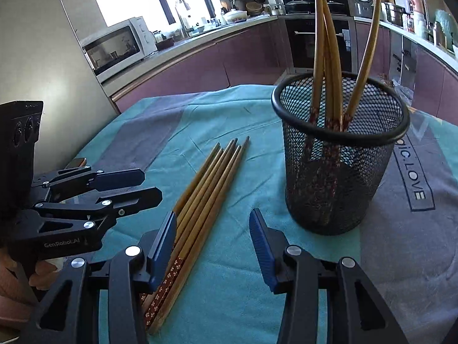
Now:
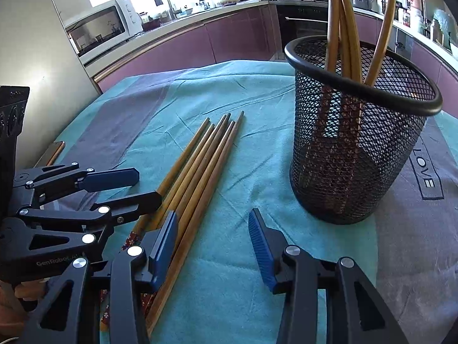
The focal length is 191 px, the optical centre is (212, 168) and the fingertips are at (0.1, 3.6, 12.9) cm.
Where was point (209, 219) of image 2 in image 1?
[216, 230]
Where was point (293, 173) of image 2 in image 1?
[286, 192]
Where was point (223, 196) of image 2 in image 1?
[228, 211]
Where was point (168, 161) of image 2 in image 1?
[183, 181]
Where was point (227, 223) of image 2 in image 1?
[230, 233]
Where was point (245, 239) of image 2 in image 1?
[246, 245]
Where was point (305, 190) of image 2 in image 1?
[296, 206]
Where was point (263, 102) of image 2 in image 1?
[267, 127]
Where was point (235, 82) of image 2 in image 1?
[243, 107]
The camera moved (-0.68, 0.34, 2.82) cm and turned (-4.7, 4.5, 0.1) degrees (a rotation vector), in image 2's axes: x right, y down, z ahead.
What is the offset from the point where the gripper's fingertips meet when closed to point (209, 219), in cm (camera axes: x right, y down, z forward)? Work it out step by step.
In image 1: (216, 230)
Lens distortion: small
Without the rotation = (216, 230) rotated by (4.7, -4.5, -0.1) degrees = (201, 213)
Parallax in x = 201 − 209 = -8 px, too small to triangulate
Estimated depth ≈ 12.5 cm
Right of the camera = (x − centre x) × depth / focal length = (209 − 212) × 12.5 / 191 = -0.2 cm
Down from the camera = (y − centre y) × depth / focal length = (219 − 168) × 12.5 / 191 = 3.3 cm
Offset = (right, down, depth) − fingertips = (-0.2, 3.3, 12.5) − (0.1, 3.6, 12.9) = (-0.3, -0.3, -0.4) cm
Is that point where the fingertips would close? yes
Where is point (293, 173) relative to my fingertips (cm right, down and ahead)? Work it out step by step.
In image 1: (286, 192)
Lens distortion: small
Without the rotation = (286, 192) rotated by (4.7, -4.5, -0.1) degrees = (269, 176)
Parallax in x = 269 − 293 = -24 px
Pixels from centre = 269 − 212 = 57 px
Depth = (focal length × move right − pixels from centre × move ahead) / parallax = (191 × (-0.68) − 57 × 2.82) / (-24) = (-129.88 − 160.74) / (-24) = -290.62 / (-24) = 12.1 cm
Right of the camera ≈ 5.5 cm
Down from the camera ≈ 0.3 cm
Offset = (right, down, depth) − fingertips = (5.5, 0.3, 12.1) − (0.1, 3.6, 12.9) = (5.4, -3.3, -0.8) cm
Is that point where the fingertips would close? no
